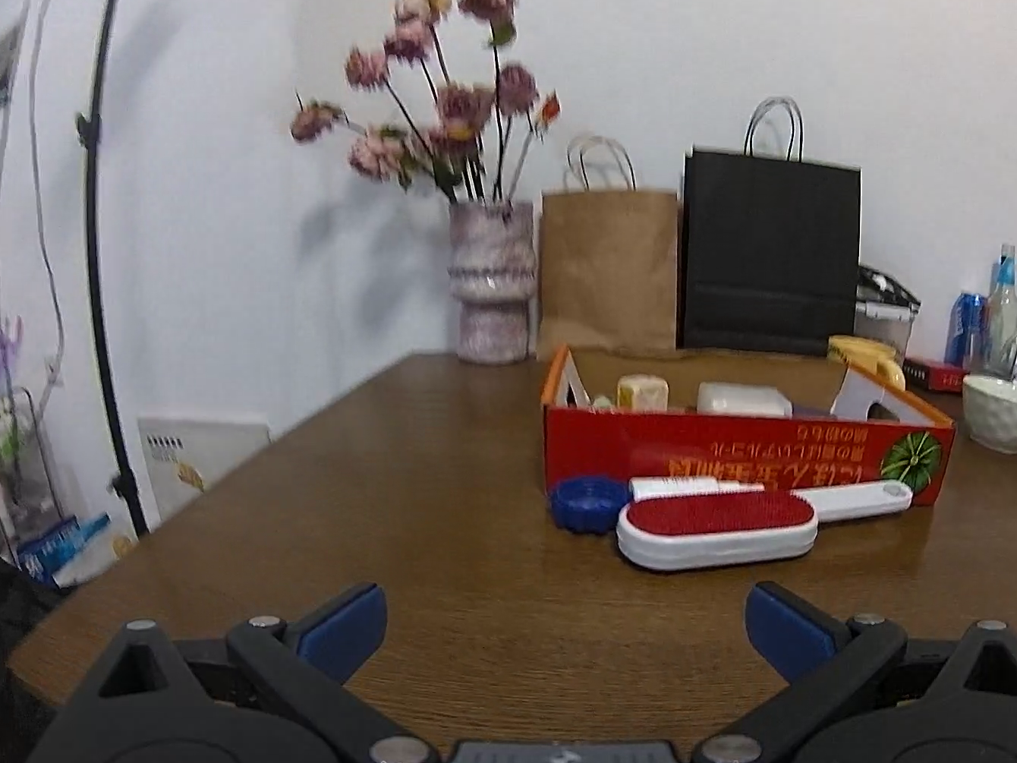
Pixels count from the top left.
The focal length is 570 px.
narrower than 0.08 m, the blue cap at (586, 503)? yes
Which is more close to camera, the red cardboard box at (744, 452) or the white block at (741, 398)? red cardboard box
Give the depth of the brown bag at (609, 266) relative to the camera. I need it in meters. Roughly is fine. 0.81
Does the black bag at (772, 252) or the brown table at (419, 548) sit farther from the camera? black bag
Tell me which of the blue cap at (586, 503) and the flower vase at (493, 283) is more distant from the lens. flower vase
